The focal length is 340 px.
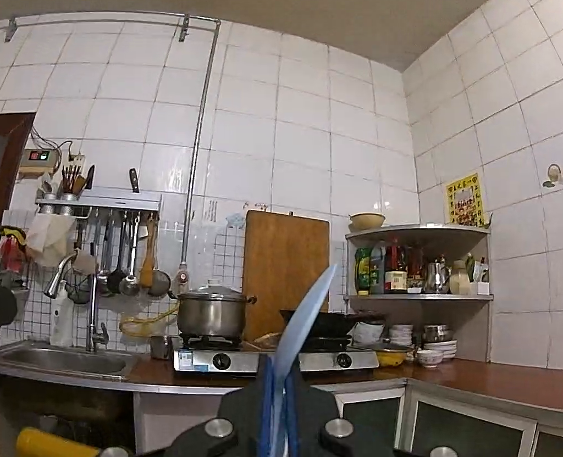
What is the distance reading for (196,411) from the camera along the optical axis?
0.850 metres

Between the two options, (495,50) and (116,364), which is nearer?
(116,364)

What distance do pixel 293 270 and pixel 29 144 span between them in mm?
1504

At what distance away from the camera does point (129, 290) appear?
1256mm

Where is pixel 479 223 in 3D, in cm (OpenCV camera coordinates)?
(100.2, -5.3, 151.2)

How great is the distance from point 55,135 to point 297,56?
148.4cm

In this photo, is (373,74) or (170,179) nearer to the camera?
(170,179)

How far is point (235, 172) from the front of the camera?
165.2 cm

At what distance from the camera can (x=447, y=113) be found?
1.811 m

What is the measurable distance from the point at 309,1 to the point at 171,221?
151.0 cm

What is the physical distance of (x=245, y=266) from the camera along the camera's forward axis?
5.066ft

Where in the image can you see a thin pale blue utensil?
(308, 320)

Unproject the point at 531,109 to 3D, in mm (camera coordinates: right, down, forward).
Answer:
(1179, -615, 1220)

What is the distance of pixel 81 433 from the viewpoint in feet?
2.997

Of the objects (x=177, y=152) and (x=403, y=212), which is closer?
(x=177, y=152)

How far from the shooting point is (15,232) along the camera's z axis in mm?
1086

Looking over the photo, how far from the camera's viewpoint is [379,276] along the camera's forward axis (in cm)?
160.4

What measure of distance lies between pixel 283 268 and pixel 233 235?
0.281 m
